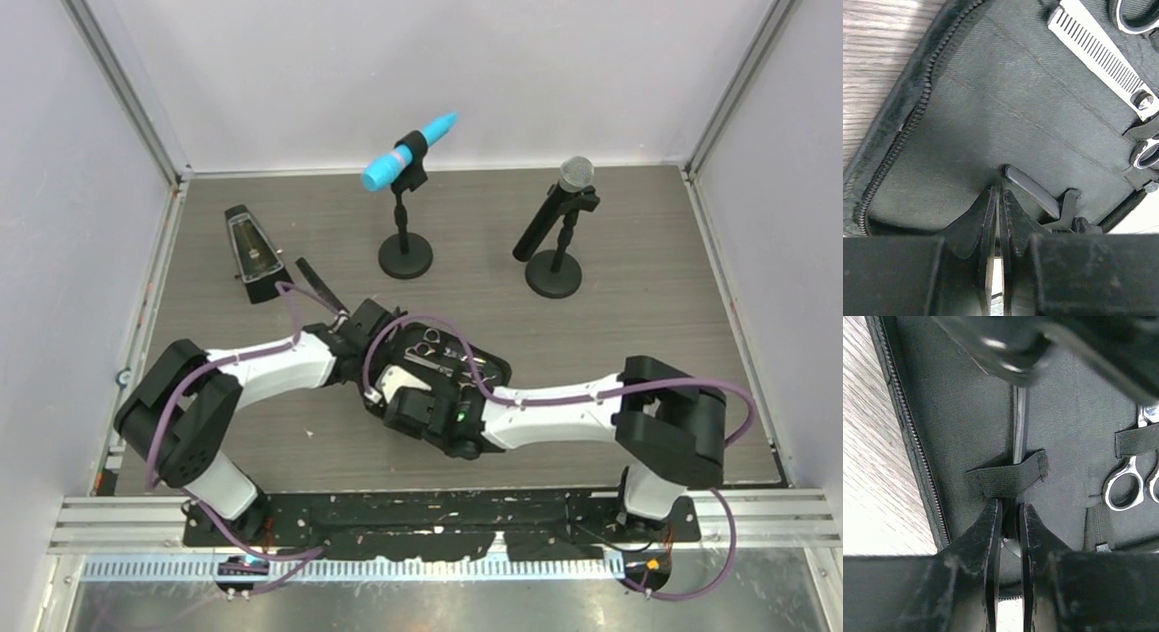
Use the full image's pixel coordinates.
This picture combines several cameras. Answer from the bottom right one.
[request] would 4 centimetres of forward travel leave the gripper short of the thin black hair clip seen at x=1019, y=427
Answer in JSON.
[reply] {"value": false}
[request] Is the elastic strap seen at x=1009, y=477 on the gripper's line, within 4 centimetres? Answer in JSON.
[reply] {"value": true}
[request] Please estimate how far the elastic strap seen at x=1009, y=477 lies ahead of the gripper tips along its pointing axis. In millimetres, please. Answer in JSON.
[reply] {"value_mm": 5}
